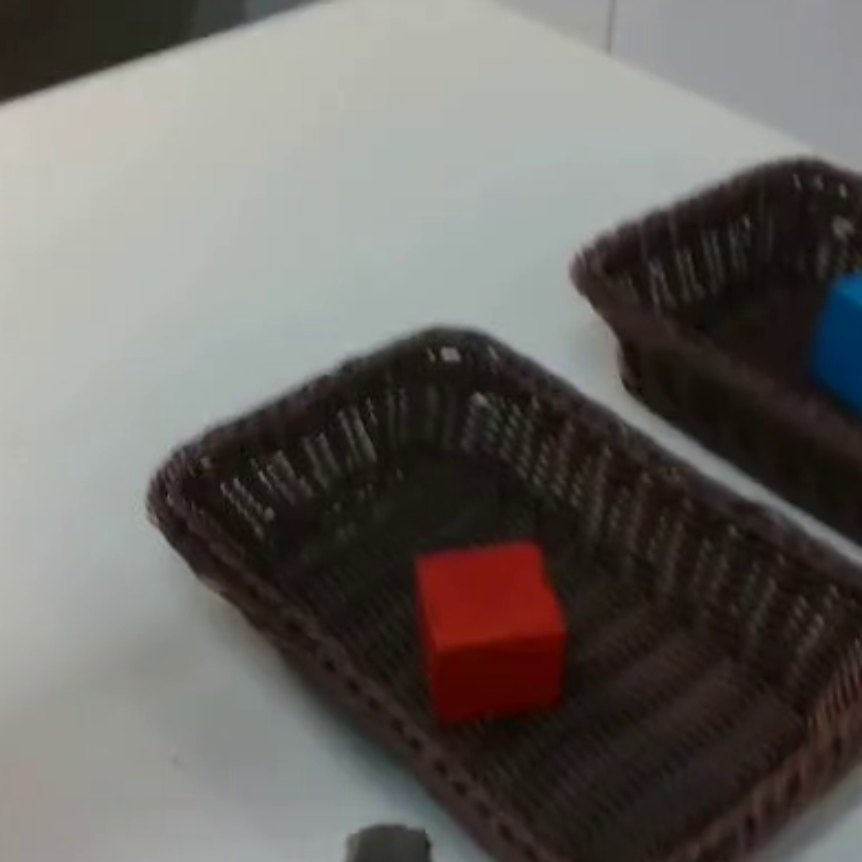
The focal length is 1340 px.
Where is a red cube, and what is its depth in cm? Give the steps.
Position in the image: (492, 616)
Endpoints: (481, 551), (504, 712)
Size in pixels = sqrt((504 - 481)^2 + (712 - 551)^2) = 163 px
Physical size ≈ 6.4 cm
Depth = focal length * physical size / size in pixels = 1340 * 6.4 / 163 = 52.6 cm
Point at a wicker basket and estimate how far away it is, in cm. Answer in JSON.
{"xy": [741, 664], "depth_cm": 55.2}
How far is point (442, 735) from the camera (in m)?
0.531
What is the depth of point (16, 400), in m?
0.710
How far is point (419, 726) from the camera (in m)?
0.481
